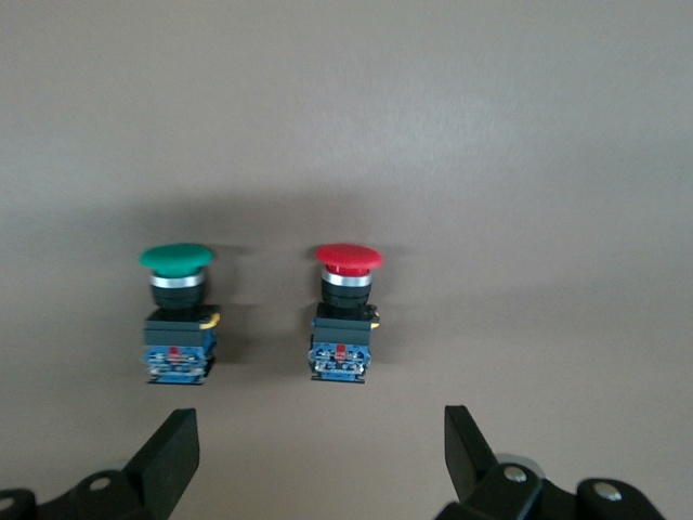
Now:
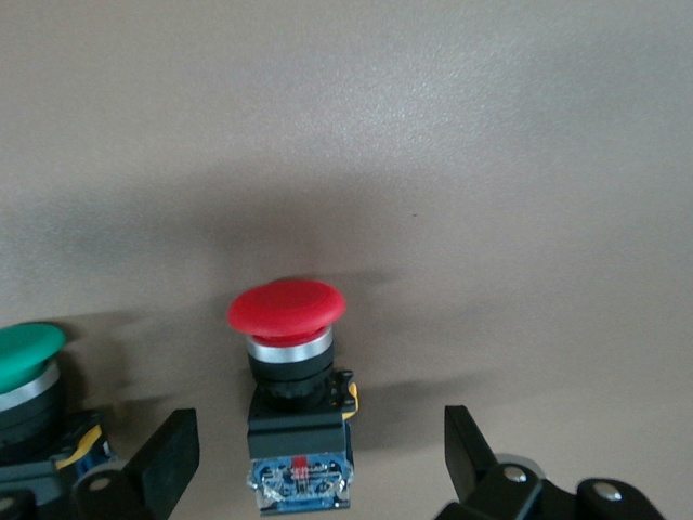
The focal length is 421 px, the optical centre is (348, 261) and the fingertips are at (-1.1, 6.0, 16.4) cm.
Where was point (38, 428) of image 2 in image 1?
[191, 304]
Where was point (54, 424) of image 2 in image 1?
[194, 306]
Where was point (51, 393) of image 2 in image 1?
[200, 287]
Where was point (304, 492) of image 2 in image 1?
[340, 368]
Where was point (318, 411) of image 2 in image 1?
[357, 319]
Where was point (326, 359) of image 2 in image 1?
[366, 290]
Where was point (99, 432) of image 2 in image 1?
[217, 317]
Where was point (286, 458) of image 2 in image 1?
[333, 345]
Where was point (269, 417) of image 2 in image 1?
[327, 317]
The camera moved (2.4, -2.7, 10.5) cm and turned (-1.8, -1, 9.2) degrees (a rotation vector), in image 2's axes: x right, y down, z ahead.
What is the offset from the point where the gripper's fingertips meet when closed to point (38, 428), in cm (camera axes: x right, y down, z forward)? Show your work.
Match in image 1: (191, 304)
Lens distortion: small
With the camera's turn undone = (191, 304) rotated by (1.8, 1, -9.2) degrees = (208, 314)
Parallax in x = 208 - 38 = 170 px
Pixels from centre = 208 - 348 = -140 px
Depth = (focal length × move right - pixels from centre × move ahead) / parallax = (421 × 2.4 - (-140) × 10.5) / 170 = (1010.4 - (-1470)) / 170 = 2480.4 / 170 = 14.6 cm
Right of the camera ≈ -10.9 cm
Down from the camera ≈ 5.9 cm
Offset = (right, down, depth) - fingertips = (-10.9, 5.9, 14.6) - (-1.1, 6.0, 16.4) = (-9.8, -0.1, -1.8) cm
If I closed now, would that point be between the fingertips? no
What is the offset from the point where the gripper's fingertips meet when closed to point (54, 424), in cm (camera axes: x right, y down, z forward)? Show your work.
Match in image 1: (194, 306)
Lens distortion: small
With the camera's turn undone = (194, 306) rotated by (1.8, 1, -9.2) degrees = (211, 316)
Parallax in x = 211 - 54 = 157 px
Pixels from centre = 211 - 348 = -137 px
Depth = (focal length × move right - pixels from centre × move ahead) / parallax = (421 × 2.4 - (-137) × 10.5) / 157 = (1010.4 - (-1438.5)) / 157 = 2448.9 / 157 = 15.6 cm
Right of the camera ≈ -11.1 cm
Down from the camera ≈ 6.1 cm
Offset = (right, down, depth) - fingertips = (-11.1, 6.1, 15.6) - (-1.1, 6.0, 16.4) = (-10.0, 0.1, -0.8) cm
If I closed now, would that point be between the fingertips? no
